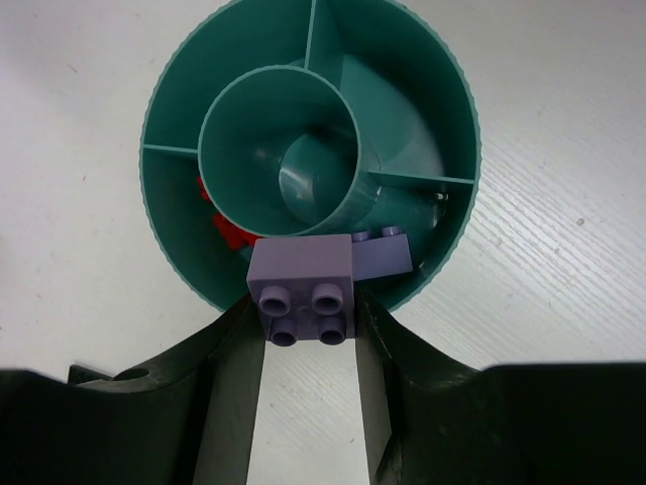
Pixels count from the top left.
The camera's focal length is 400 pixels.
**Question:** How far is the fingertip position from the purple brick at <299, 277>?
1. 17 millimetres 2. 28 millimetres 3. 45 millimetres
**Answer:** 2

